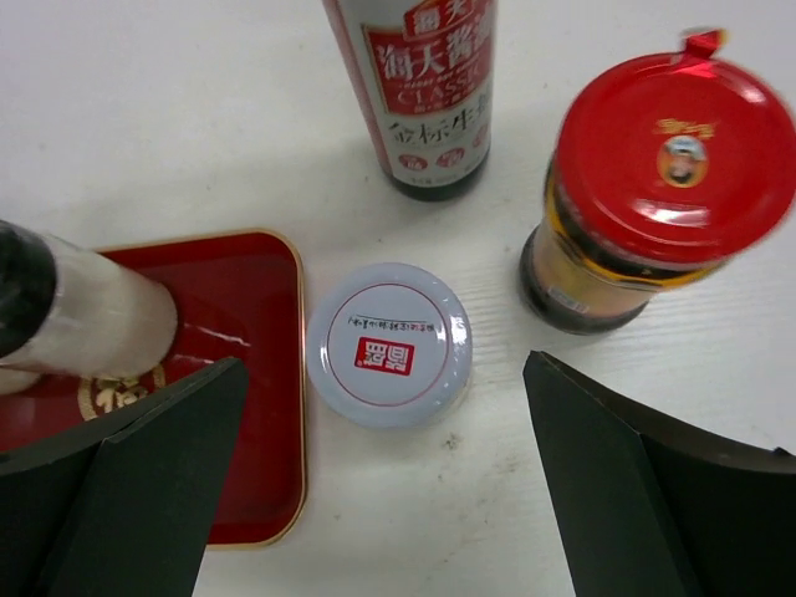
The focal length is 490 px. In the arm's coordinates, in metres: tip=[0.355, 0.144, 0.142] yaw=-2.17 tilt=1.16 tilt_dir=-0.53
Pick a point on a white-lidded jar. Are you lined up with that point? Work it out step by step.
White-lidded jar: at (388, 335)
Spot straight below the gripper: (397, 376)
Offset right in the picture ≈ -0.003 m
Offset up in the picture ≈ 0.015 m
Picture right, in the arm's axes = (cos(yaw), sin(yaw)) = (cos(-2.17), sin(-2.17)) = (-0.564, -0.826)
Picture up, in the arm's axes = (-sin(yaw), cos(yaw)) = (0.826, -0.564)
Move = offset right × picture right + offset up × picture up = -0.003 × (-0.564, -0.826) + 0.015 × (0.826, -0.564) = (0.014, -0.006) m
New position = tip + move = (0.355, 0.144) + (0.014, -0.006) = (0.369, 0.138) m
Distance to move = √(0.014² + (-0.006)²) = 0.015 m
Lined up (within 0.02 m)? 0.015 < 0.02, so yes
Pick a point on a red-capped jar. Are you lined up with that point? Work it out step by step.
Red-capped jar: at (673, 171)
Spot straight below the gripper: (397, 376)
Offset right in the picture ≈ 0.086 m
Offset up in the picture ≈ 0.048 m
Picture right, in the arm's axes = (cos(yaw), sin(yaw)) = (cos(-2.17), sin(-2.17)) = (-0.564, -0.826)
Picture up, in the arm's axes = (-sin(yaw), cos(yaw)) = (0.826, -0.564)
Move = offset right × picture right + offset up × picture up = 0.086 × (-0.564, -0.826) + 0.048 × (0.826, -0.564) = (-0.009, -0.098) m
New position = tip + move = (0.355, 0.144) + (-0.009, -0.098) = (0.346, 0.046) m
Distance to move = √((-0.009)² + (-0.098)²) = 0.098 m
Lined up (within 0.02 m)? 0.098 ≥ 0.02, so no
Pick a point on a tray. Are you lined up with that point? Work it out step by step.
Tray: at (236, 286)
Spot straight below the gripper: (397, 376)
Offset right in the picture ≈ -0.110 m
Offset up in the picture ≈ 0.069 m
Picture right, in the arm's axes = (cos(yaw), sin(yaw)) = (cos(-2.17), sin(-2.17)) = (-0.564, -0.826)
Picture up, in the arm's axes = (-sin(yaw), cos(yaw)) = (0.826, -0.564)
Move = offset right × picture right + offset up × picture up = -0.110 × (-0.564, -0.826) + 0.069 × (0.826, -0.564) = (0.119, 0.052) m
New position = tip + move = (0.355, 0.144) + (0.119, 0.052) = (0.474, 0.196) m
Distance to move = √(0.119² + 0.052²) = 0.130 m
Lined up (within 0.02 m)? 0.130 ≥ 0.02, so no
